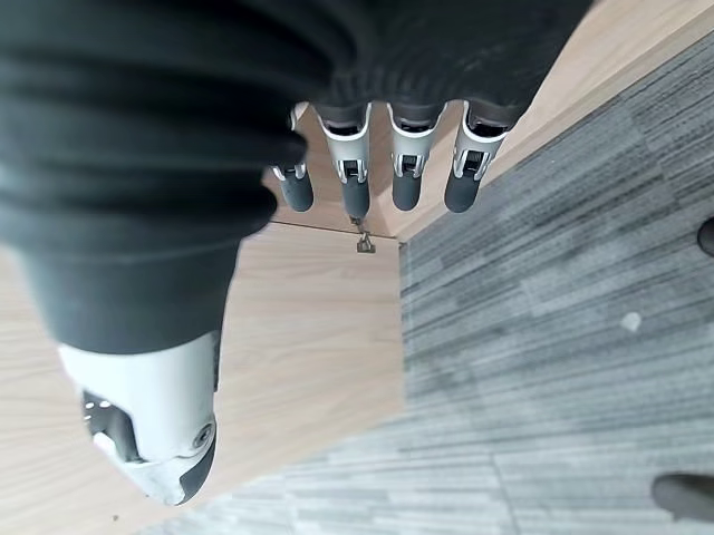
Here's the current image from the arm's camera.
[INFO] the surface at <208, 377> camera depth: 0.066 meters.
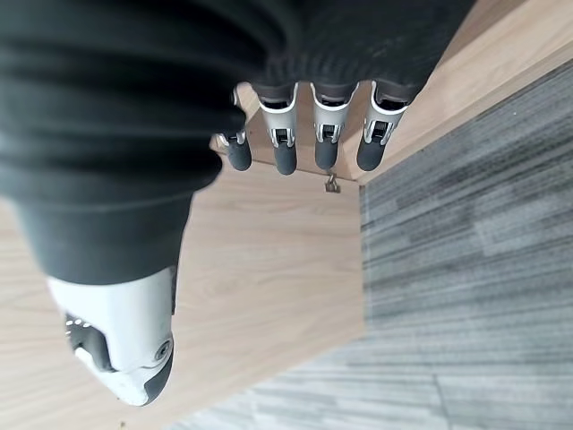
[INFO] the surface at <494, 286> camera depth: 0.583 meters.
